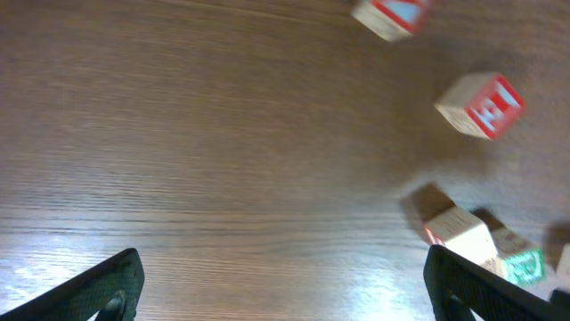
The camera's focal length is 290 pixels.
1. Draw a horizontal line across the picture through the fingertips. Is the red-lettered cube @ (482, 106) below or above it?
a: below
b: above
b
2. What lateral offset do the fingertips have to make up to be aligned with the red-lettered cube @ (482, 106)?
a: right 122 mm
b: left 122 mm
a
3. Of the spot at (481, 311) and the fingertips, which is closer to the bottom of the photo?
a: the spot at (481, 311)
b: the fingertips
a
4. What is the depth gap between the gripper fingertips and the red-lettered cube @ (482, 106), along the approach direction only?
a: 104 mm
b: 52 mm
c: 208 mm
a
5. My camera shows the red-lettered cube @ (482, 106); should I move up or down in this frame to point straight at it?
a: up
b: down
a
